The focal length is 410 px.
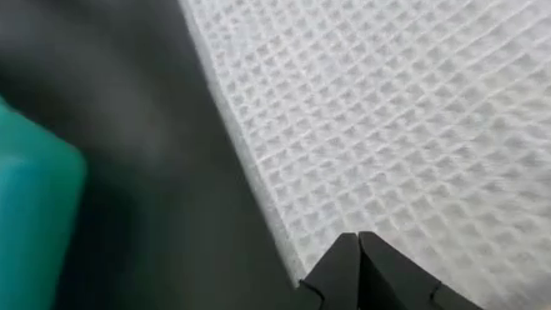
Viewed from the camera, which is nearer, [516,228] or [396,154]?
[516,228]

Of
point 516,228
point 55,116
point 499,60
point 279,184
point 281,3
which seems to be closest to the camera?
point 516,228

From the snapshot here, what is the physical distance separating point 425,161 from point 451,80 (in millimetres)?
32

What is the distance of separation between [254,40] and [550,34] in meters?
0.125

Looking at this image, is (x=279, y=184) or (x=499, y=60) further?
(x=279, y=184)

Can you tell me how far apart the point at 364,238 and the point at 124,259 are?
131 millimetres

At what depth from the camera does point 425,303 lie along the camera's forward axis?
62 millimetres

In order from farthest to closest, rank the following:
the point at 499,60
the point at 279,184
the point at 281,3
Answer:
the point at 281,3, the point at 279,184, the point at 499,60

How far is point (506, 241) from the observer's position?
11.5 centimetres

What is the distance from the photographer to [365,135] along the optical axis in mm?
151

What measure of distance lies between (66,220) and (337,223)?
133 mm

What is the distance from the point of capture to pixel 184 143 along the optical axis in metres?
0.197

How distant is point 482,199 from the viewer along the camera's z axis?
0.403 feet

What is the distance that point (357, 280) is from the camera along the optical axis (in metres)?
0.074

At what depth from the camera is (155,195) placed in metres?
0.193

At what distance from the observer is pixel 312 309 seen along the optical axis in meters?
0.062

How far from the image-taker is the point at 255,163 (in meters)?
0.172

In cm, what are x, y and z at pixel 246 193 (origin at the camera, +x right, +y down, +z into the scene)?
(-1.1, 1.6, 16.9)

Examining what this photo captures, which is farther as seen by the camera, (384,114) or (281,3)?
(281,3)

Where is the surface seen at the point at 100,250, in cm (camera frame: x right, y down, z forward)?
(-8.2, 4.6, 19.8)

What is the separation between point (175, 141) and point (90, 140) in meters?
0.062

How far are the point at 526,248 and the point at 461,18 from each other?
3.49 inches

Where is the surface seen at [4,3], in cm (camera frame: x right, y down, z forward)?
(-21.2, -11.9, 34.7)
